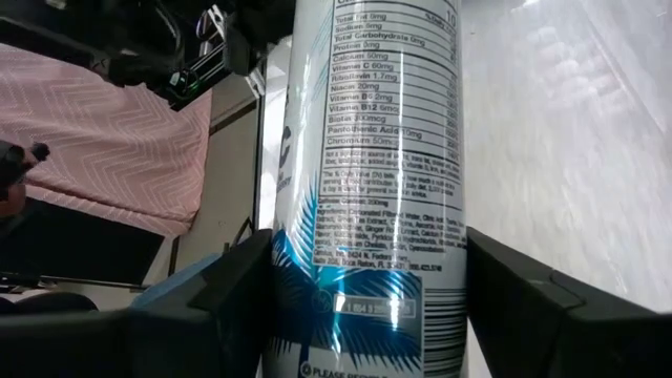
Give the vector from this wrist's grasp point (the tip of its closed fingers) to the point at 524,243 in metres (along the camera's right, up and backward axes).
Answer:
(0.139, -0.023, -0.152)

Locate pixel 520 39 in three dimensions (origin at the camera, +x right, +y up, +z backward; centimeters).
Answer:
(17.6, 13.9, -31.4)

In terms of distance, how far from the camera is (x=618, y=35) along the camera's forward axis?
0.868 ft

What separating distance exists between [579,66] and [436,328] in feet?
0.98

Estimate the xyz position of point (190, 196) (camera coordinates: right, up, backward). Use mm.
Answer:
(-882, -49, -2124)

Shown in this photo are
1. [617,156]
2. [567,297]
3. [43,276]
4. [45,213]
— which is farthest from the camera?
[43,276]

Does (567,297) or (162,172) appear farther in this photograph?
(162,172)

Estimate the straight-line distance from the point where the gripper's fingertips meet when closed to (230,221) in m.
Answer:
1.79

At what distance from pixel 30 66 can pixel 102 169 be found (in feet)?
1.95

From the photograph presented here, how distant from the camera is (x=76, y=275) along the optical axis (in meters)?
1.95

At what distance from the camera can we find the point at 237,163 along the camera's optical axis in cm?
200.5

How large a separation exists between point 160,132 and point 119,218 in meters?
0.59

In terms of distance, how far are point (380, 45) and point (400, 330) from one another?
0.07 meters

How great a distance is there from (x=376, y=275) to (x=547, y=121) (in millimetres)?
273

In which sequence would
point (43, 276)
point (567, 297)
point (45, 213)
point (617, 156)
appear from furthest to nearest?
point (43, 276), point (45, 213), point (617, 156), point (567, 297)

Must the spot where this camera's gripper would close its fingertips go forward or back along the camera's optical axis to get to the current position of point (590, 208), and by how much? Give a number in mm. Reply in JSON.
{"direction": "forward", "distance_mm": 133}

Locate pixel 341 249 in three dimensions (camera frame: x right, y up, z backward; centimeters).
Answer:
(0.2, -1.4, -7.7)

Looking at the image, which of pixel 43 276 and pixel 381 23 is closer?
pixel 381 23

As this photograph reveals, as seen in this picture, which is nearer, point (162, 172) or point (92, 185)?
point (92, 185)

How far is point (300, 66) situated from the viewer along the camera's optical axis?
0.320 ft

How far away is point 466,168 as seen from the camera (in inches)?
12.11

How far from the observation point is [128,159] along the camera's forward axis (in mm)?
1931

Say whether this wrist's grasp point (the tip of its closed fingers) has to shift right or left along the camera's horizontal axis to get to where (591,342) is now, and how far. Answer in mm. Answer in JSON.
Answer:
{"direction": "right", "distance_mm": 31}

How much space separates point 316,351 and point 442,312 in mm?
30

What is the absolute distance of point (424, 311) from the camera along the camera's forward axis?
7.6 cm

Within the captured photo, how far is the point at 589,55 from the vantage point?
0.27 m

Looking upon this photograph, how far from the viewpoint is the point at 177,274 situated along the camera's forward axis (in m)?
0.69
